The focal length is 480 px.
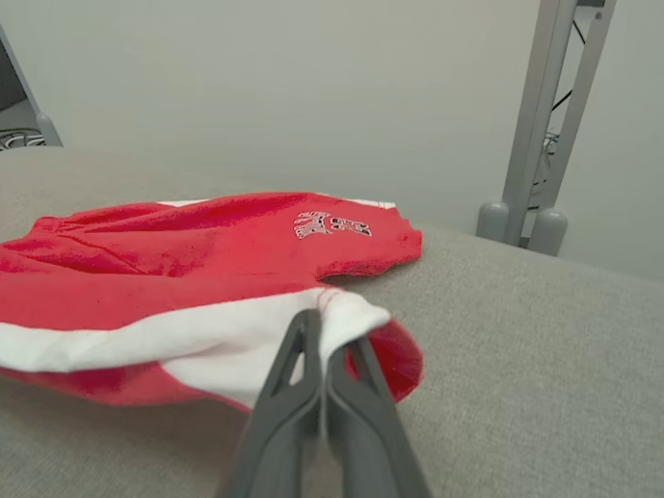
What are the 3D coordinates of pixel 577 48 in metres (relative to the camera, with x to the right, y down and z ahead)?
(0.255, -0.208, 0.509)

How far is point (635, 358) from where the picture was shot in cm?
27.8

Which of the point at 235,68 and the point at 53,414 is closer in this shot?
the point at 53,414

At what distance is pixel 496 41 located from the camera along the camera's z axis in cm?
53.5

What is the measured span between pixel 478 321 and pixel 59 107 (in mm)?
982

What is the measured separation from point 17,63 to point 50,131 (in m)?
0.140

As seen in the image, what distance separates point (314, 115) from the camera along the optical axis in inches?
27.38

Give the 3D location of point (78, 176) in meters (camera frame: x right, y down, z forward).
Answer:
(-0.273, -0.078, 0.507)

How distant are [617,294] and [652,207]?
29.8 centimetres

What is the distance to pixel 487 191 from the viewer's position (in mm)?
641

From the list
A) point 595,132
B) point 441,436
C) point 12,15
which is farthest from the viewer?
point 12,15

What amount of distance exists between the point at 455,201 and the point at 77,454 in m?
0.558

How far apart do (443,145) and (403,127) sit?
5.9 centimetres

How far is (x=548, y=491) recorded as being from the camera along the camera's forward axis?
215mm

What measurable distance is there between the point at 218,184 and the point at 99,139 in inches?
24.09

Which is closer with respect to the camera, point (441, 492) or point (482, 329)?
point (441, 492)

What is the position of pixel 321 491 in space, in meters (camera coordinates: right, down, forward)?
(-0.005, 0.114, 0.215)

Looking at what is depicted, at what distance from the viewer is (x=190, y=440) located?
242 mm

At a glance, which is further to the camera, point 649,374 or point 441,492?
point 649,374

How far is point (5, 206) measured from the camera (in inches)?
17.85

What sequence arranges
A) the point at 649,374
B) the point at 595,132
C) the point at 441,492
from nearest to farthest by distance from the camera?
1. the point at 441,492
2. the point at 649,374
3. the point at 595,132

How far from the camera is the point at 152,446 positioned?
9.45 inches

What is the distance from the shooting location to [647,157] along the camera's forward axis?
1.750 feet
